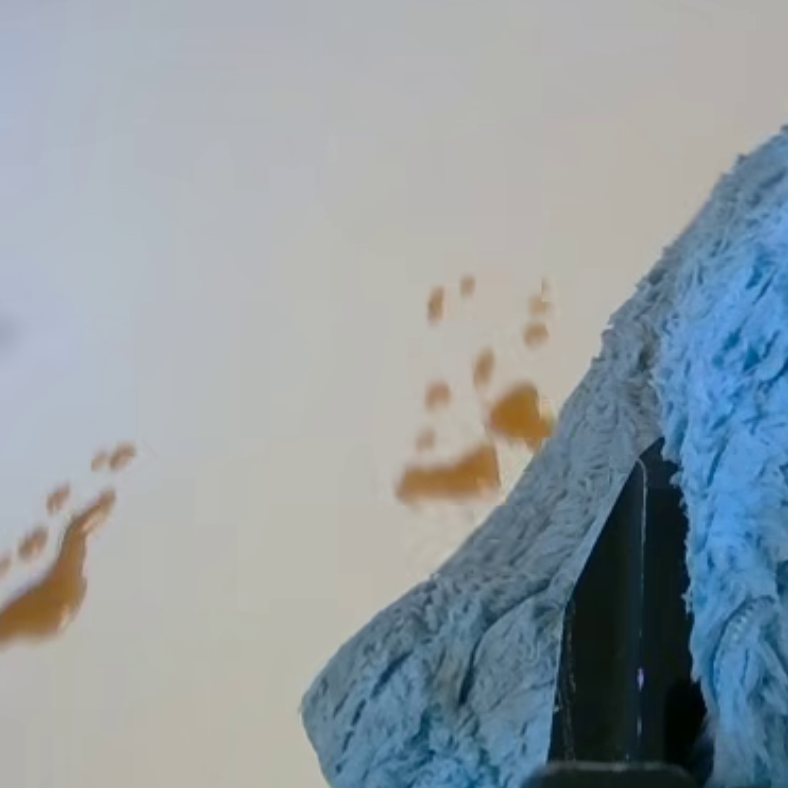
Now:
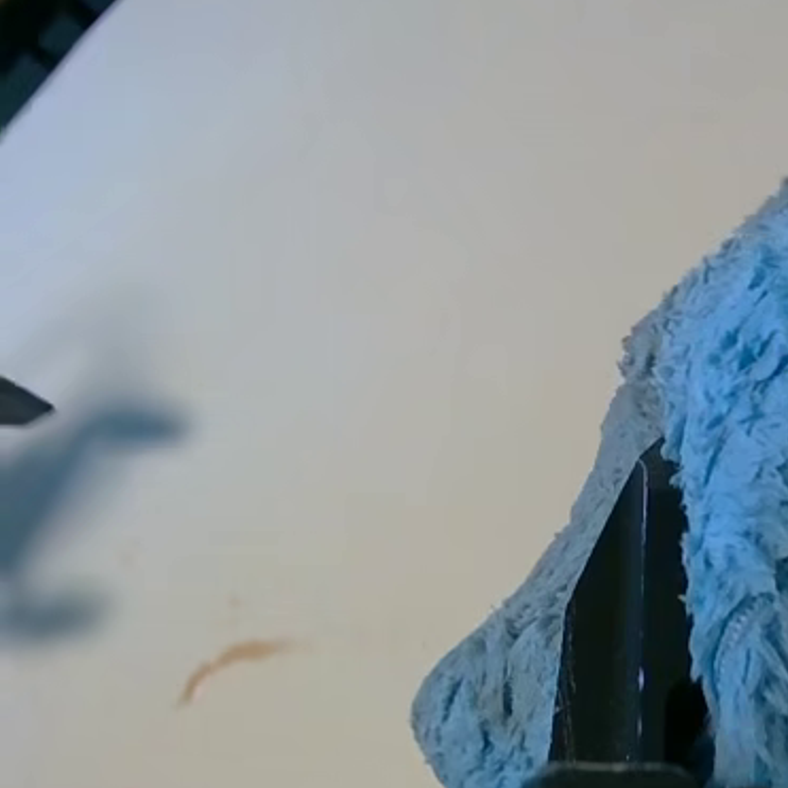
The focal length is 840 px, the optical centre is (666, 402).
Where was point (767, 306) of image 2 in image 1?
moved
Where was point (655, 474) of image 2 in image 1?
on the gripper
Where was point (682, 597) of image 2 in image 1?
on the gripper
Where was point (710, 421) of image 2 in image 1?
moved
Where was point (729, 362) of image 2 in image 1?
moved
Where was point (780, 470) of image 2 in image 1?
moved
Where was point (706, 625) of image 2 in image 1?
on the gripper
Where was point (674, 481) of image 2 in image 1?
on the gripper
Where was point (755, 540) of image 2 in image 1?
moved
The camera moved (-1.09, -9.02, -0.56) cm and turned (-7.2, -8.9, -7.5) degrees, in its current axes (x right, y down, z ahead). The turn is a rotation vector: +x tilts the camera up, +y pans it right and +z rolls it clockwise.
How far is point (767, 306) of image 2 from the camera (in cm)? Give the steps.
In image 1: it moved, so can't triangulate
Estimated depth ≈ 9.3 cm
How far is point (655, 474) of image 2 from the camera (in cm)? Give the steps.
In image 1: it moves with the camera, so can't triangulate
Estimated depth ≈ 9.8 cm
